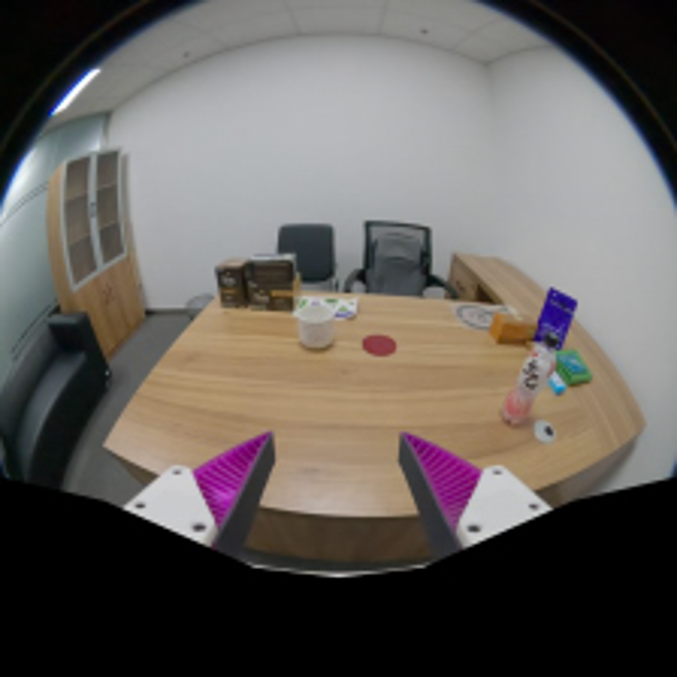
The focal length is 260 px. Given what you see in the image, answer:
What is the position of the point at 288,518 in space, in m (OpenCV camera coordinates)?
(-0.082, 0.294, 0.350)

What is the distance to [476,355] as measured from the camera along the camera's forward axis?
2.131ft

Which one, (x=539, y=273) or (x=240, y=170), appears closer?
(x=539, y=273)

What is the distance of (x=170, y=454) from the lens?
379mm

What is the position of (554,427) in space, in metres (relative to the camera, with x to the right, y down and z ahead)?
(0.495, 0.207, 0.421)

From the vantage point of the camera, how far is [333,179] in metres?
1.64

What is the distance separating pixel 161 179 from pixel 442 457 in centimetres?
254.9

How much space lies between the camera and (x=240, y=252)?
6.377ft

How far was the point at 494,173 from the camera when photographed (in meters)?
1.48

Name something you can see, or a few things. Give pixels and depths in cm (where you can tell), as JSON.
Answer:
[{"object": "dark red round coaster", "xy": [382, 349], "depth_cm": 66.5}, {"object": "wooden cabinet", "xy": [101, 249]}, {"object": "pink bottle", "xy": [518, 397], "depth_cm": 42.1}, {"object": "purple box", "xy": [554, 309], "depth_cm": 62.9}, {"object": "large wooden table", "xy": [318, 409], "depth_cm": 50.1}, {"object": "white cup", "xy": [315, 324], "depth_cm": 60.4}]

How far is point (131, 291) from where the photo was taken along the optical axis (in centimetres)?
191.7

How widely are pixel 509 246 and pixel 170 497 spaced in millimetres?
2055

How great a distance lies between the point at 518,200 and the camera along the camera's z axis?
129.6 cm

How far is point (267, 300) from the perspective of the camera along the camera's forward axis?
0.80 meters

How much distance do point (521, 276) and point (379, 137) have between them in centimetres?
132.8

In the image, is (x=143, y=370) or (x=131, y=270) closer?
(x=143, y=370)

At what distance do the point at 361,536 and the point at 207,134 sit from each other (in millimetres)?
2457

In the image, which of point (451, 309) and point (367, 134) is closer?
point (451, 309)
